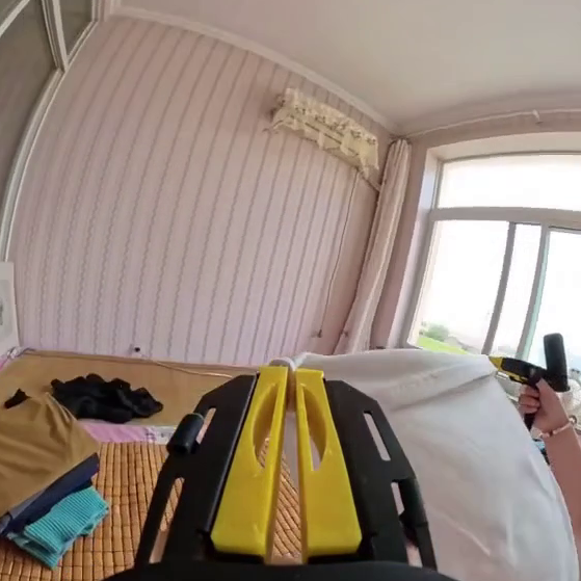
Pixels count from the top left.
Question: What depth does the camera see point (397, 331) at?
Answer: about 2.77 m

Question: dist point (397, 331) to point (440, 117)?
Answer: about 2.24 m

Question: Find the distance between point (174, 419) and point (339, 272).
Answer: about 2.10 m

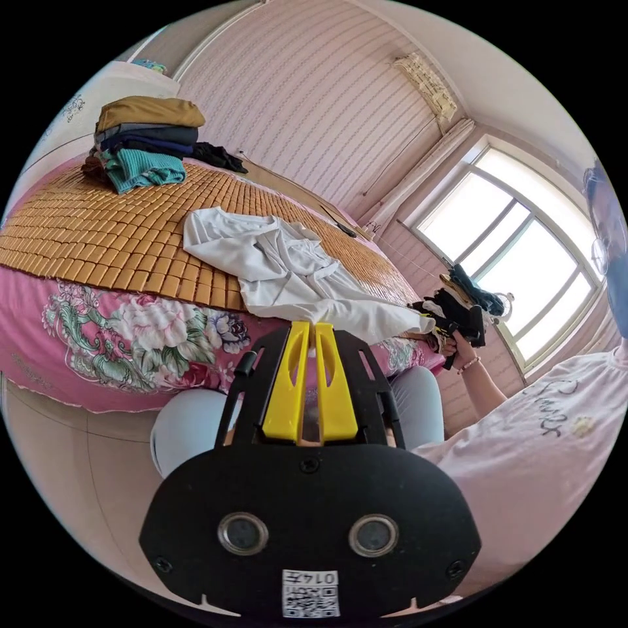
Question: What depth does the camera see point (368, 452) at?
Answer: about 0.05 m

Question: dist point (323, 252) to point (431, 250)?
Answer: about 1.94 m

Question: Find the distance between point (368, 452) and point (356, 241).
Answer: about 1.43 m

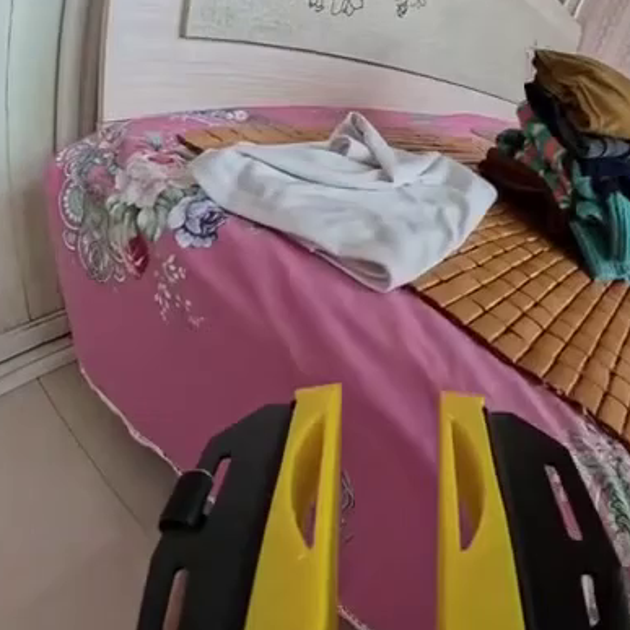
Question: What depth does the camera see point (259, 41) at?
Answer: about 0.76 m

Question: dist point (505, 557) to point (357, 243)?
Answer: about 0.37 m

Question: Find the distance between point (163, 310) and point (23, 199).
Answer: about 0.44 m

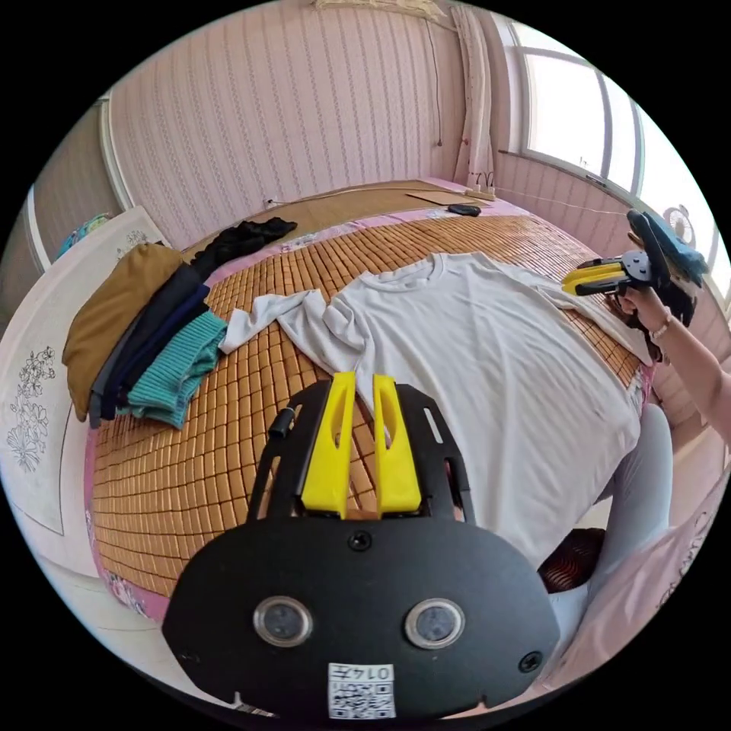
Question: What depth does the camera see point (256, 364) at?
Answer: about 0.40 m

Question: dist point (469, 315) to point (256, 364)?
Answer: about 0.46 m

Question: Find the distance between point (437, 328) and point (400, 292).
Answer: about 0.14 m

